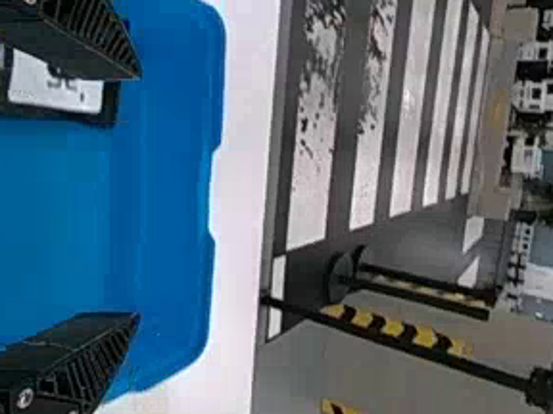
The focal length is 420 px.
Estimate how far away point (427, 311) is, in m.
2.586
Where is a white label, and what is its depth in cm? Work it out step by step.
Location: (39, 89)
Endpoints: (12, 76), (103, 90)
Apparent size = sqrt((103 - 12)^2 + (90 - 76)^2) = 92 px
True size ≈ 6.1 cm
Depth = focal length * true size / apparent size = 420 * 6.1 / 92 = 27.8 cm
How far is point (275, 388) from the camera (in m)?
2.164
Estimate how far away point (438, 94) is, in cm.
399.7
